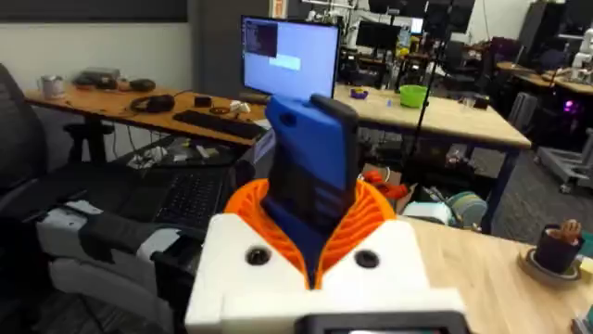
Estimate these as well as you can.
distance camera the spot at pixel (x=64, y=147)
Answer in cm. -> 192.5 centimeters
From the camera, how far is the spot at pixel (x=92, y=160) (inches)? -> 77.9 inches
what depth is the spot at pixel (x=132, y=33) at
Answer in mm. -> 2461 millimeters
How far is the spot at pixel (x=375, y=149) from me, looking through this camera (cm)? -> 292.6 centimeters
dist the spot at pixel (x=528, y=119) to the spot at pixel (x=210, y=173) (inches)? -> 191.1 inches
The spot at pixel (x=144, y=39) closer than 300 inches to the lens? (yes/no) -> yes
